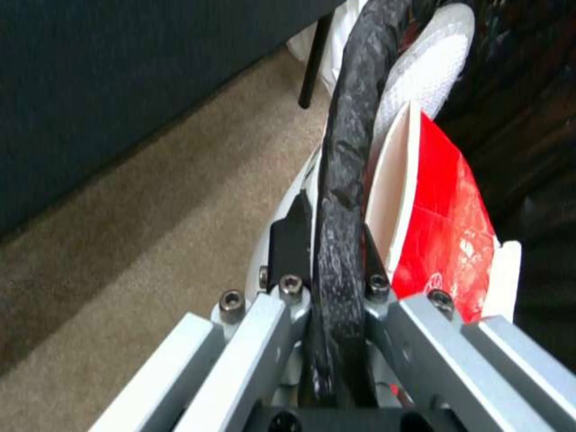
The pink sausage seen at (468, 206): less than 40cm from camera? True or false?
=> not found
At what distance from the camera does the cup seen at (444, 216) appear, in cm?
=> around 17.3cm
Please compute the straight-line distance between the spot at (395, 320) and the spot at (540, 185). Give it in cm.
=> around 19.7cm
